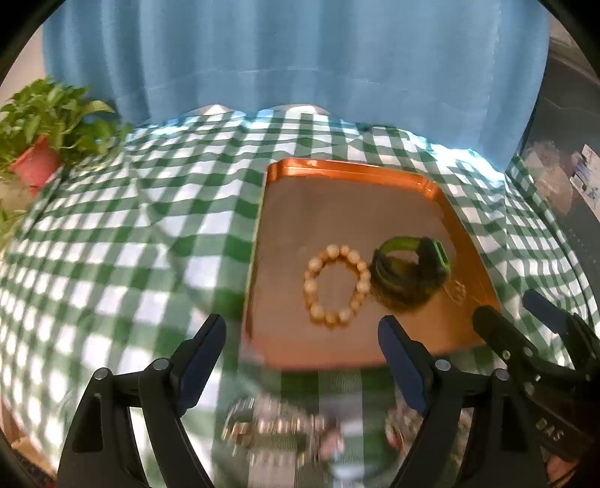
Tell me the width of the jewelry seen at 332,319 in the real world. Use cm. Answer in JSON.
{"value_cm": 5.5}
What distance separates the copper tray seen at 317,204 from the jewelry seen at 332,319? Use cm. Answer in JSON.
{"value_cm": 14.0}
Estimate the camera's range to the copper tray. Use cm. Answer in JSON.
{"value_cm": 26.3}
